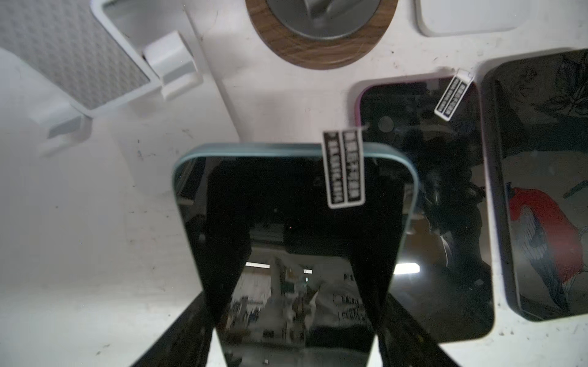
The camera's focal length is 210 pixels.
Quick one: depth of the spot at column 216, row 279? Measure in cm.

7.6 cm

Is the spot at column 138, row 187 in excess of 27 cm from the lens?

nope

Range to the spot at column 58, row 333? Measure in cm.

12.6 cm

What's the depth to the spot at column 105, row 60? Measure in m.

0.074 m

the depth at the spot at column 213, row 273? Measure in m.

0.075 m

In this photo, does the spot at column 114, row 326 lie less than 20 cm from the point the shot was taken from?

yep

